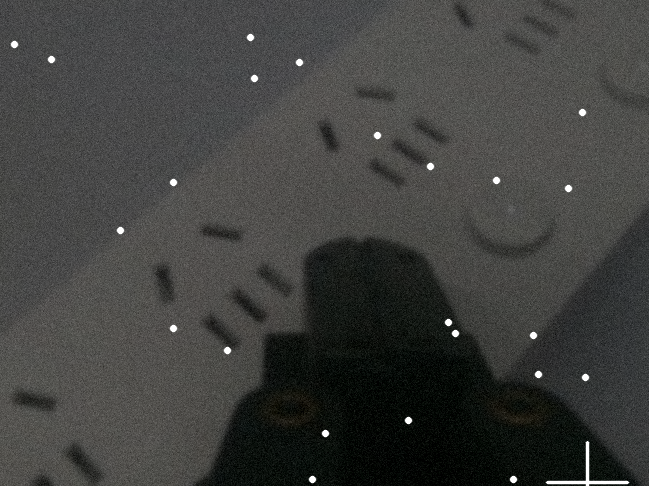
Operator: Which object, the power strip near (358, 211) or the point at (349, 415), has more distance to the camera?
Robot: power strip near (358, 211)
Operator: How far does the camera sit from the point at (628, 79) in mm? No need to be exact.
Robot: 134
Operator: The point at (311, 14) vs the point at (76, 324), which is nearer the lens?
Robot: point at (76, 324)
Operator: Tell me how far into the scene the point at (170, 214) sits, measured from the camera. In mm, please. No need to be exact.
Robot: 125
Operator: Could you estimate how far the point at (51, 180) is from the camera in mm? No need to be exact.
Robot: 167
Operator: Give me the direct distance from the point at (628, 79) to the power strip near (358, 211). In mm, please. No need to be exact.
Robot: 59
